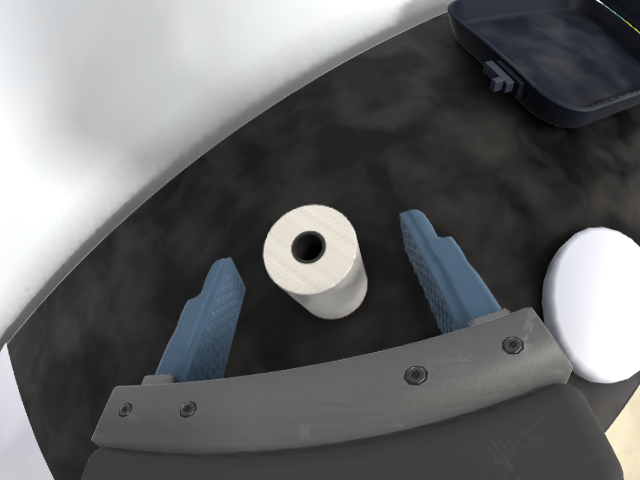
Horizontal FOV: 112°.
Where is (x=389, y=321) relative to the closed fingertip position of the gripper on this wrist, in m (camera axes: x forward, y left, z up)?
(0.017, -0.039, -0.038)

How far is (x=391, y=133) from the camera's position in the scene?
221mm

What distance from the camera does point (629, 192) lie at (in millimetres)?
163

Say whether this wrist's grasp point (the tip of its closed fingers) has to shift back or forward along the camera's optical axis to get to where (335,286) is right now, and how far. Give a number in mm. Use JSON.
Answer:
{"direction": "back", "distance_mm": 26}

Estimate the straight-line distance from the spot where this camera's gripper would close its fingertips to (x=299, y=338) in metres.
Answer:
0.055

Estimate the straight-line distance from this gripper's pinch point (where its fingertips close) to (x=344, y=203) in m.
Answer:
0.061

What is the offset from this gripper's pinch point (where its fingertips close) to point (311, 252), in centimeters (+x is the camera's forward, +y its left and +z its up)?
(0.0, 0.3, 0.0)

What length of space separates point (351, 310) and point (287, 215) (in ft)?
0.214

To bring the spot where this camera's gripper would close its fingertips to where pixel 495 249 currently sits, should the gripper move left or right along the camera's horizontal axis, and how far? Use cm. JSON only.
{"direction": "right", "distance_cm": 10.3}

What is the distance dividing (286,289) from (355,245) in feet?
0.108

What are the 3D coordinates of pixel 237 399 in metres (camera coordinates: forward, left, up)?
(0.064, 0.018, -0.035)

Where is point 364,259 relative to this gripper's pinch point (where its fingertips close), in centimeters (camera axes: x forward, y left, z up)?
(3.4, -2.7, -0.5)

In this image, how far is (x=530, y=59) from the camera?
223mm

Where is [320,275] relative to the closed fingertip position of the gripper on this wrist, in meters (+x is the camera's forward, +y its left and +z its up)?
(-0.025, -0.001, -0.008)

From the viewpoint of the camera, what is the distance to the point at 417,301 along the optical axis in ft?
0.565

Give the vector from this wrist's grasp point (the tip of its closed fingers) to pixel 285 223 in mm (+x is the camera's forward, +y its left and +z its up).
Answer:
(-12, 14, 13)

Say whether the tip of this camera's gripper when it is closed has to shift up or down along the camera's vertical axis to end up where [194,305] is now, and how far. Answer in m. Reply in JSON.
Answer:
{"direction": "down", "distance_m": 0.020}

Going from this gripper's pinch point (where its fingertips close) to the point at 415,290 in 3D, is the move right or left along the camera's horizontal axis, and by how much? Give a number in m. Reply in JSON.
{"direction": "right", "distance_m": 0.054}

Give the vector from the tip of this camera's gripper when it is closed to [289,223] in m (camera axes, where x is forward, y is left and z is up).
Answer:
(-0.013, 0.012, 0.013)

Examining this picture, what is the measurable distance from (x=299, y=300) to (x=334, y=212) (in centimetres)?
4.2
